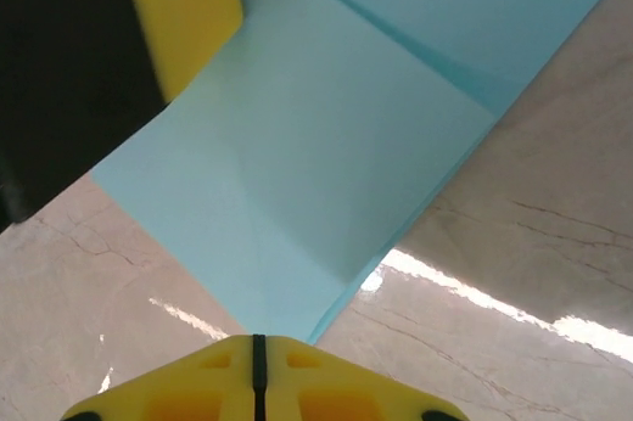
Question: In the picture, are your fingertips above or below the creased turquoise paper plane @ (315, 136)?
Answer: below

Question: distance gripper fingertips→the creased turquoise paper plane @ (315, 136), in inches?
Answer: 2 inches

